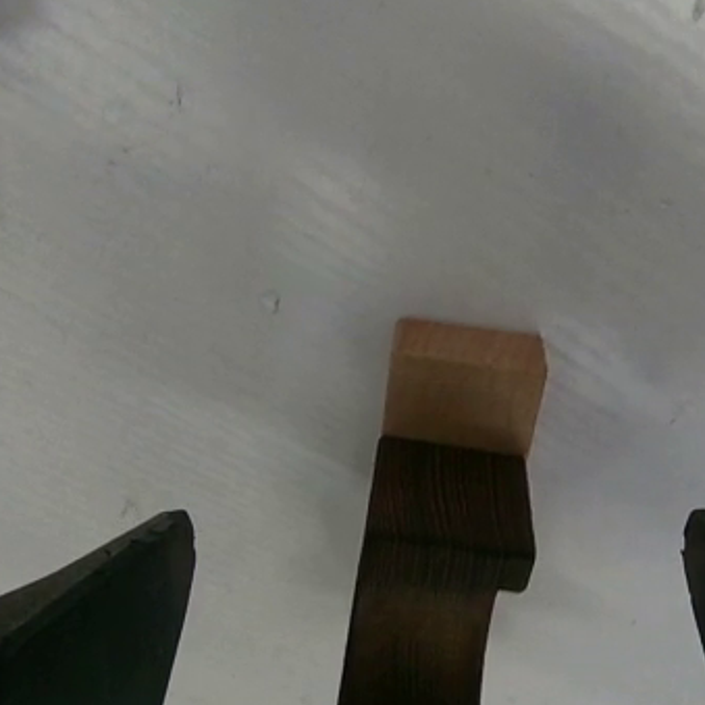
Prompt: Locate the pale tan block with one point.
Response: column 471, row 381

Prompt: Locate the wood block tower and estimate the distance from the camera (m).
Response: column 439, row 585, 0.14 m

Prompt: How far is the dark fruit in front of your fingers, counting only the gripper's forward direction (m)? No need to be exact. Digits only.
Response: not visible

